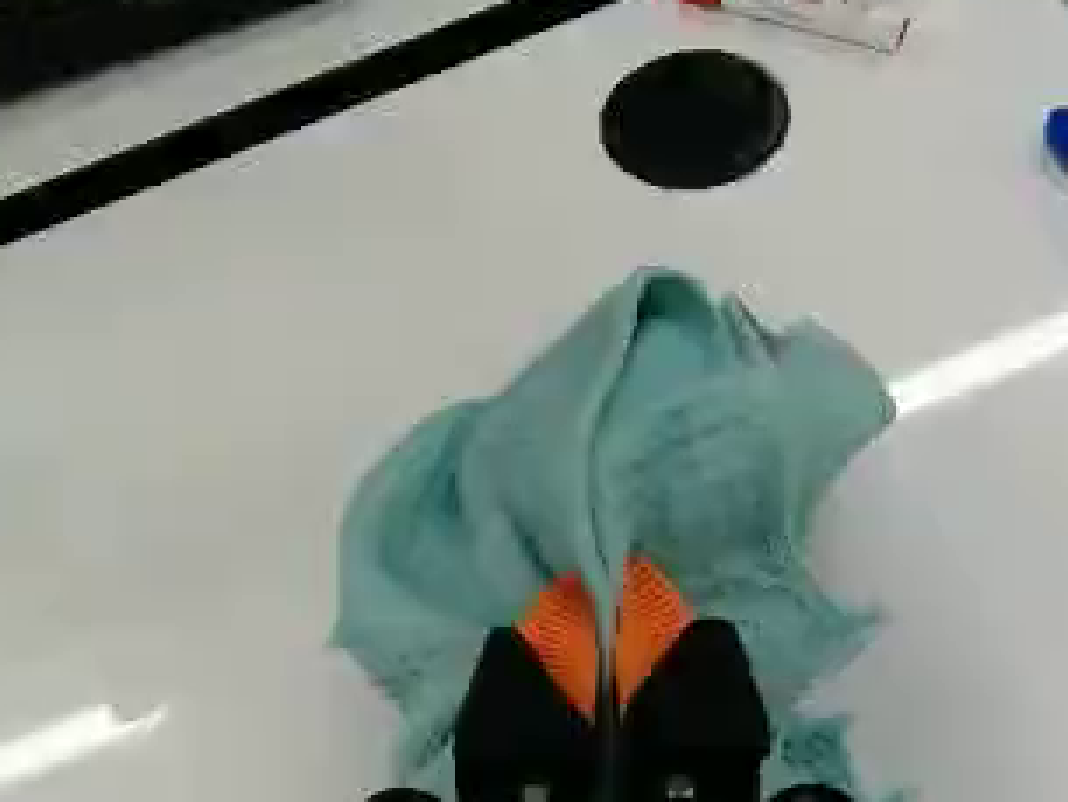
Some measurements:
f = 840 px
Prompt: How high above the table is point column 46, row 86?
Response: 0.0 cm

